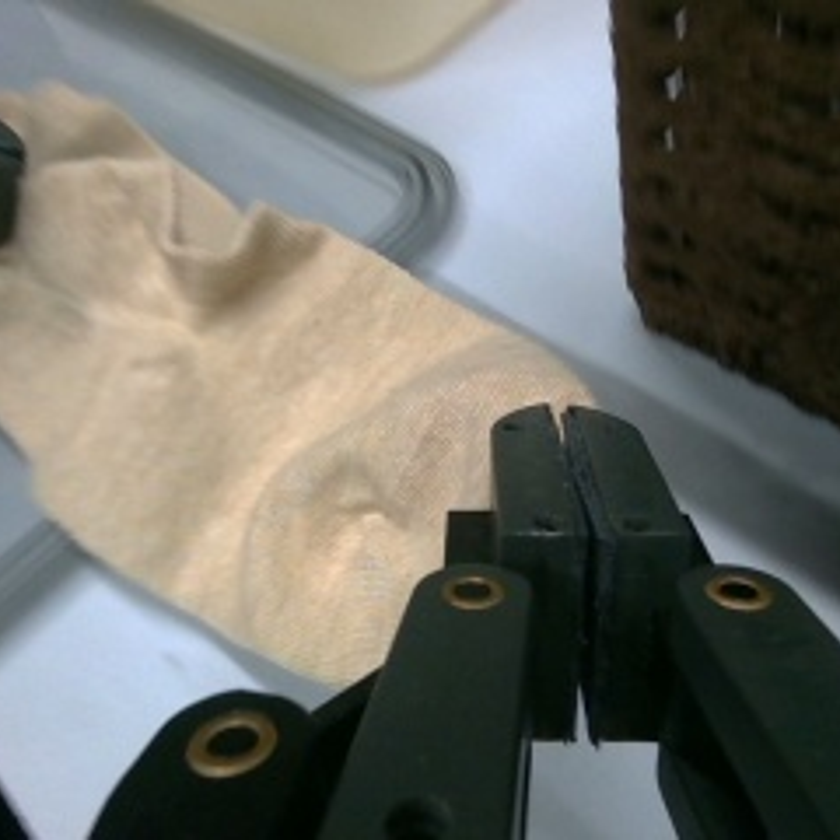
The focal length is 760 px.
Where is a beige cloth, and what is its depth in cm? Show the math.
Position in the image: (243, 393)
Edges: (73, 538), (271, 212)
Apparent span = √((271 - 73)² + (538 - 212)²) = 381 px
Actual span ≈ 7.8 cm
Distance from the camera = focal length × actual span / apparent span = 760 × 7.8 / 381 = 15.6 cm
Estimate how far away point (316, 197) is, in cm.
21.5
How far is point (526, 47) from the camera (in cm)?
24.1
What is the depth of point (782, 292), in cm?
13.9
